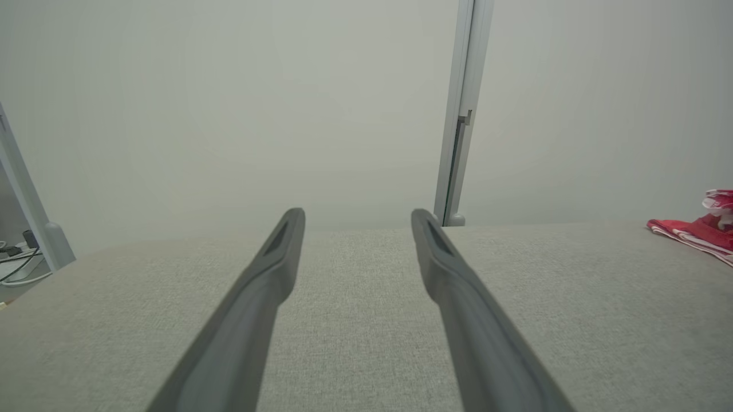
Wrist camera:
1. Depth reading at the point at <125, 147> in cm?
62.0
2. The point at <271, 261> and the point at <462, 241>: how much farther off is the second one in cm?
30.6
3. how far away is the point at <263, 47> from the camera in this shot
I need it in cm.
55.4
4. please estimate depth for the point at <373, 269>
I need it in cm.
32.3
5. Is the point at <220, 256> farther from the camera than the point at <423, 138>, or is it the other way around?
point at <423, 138>
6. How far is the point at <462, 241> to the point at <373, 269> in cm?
14.0
